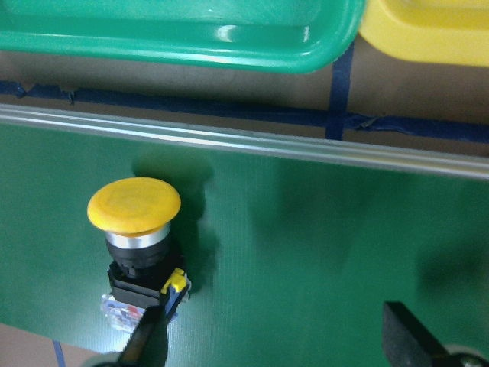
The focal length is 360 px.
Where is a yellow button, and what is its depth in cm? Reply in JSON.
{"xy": [131, 206], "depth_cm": 15.7}
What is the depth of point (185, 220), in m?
0.178
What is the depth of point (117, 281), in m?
0.163
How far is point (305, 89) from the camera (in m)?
0.202
